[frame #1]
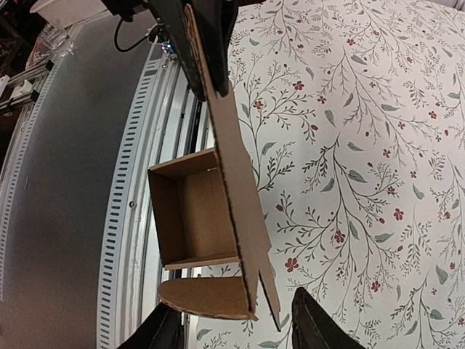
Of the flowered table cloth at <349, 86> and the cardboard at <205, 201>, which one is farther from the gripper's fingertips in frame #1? flowered table cloth
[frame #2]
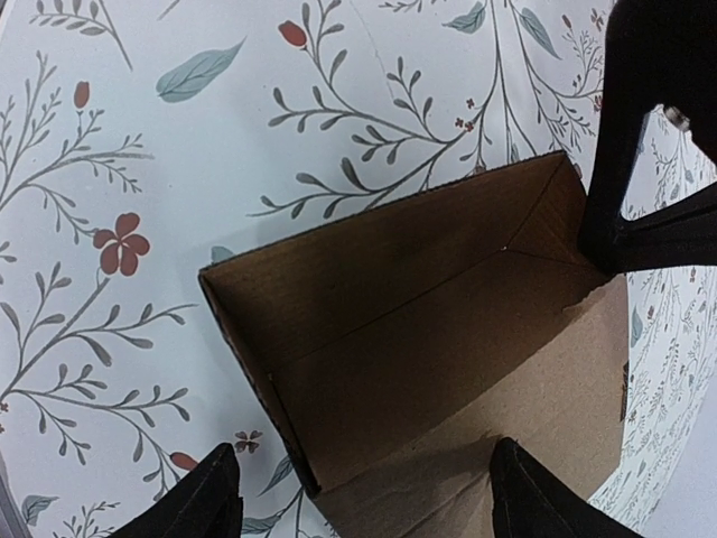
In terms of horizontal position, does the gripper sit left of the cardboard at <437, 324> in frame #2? Yes
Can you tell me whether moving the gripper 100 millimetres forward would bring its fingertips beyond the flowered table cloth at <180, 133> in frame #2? Yes
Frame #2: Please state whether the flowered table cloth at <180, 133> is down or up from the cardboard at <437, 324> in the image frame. up
